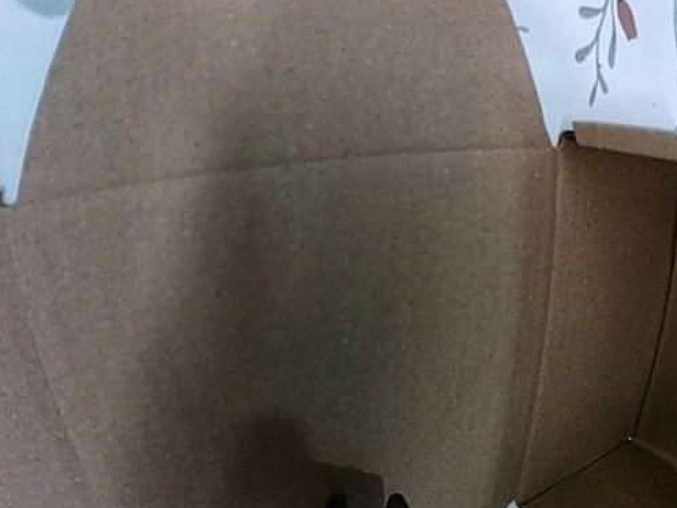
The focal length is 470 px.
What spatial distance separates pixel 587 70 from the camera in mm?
90

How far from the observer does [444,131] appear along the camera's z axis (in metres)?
0.080

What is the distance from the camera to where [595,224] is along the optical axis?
98 millimetres

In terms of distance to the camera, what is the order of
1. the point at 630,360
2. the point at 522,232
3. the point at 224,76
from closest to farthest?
the point at 224,76
the point at 522,232
the point at 630,360

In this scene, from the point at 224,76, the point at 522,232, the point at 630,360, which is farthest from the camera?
the point at 630,360

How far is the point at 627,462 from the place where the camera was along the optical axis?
0.124 m

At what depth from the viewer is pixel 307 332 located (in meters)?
0.079

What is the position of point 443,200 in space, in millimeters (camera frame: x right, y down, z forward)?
(18, -9, 81)

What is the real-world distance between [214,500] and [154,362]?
3.2cm

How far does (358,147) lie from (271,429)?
5.2 cm

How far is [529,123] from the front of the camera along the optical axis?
0.282ft

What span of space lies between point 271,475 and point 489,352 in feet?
0.174

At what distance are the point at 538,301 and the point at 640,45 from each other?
7.5 centimetres

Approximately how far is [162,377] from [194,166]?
0.113ft

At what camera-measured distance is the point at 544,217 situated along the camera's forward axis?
9.1cm

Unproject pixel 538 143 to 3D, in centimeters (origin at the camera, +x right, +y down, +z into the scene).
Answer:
(4.0, -2.3, 8.7)

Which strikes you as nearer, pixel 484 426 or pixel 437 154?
pixel 437 154

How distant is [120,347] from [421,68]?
6.8 cm

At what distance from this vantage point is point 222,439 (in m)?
0.078

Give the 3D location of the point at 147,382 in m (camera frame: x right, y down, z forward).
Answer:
(-0.032, 0.021, 0.071)

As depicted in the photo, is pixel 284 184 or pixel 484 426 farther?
pixel 484 426

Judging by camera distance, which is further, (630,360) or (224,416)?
(630,360)

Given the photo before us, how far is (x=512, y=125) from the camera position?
0.085m
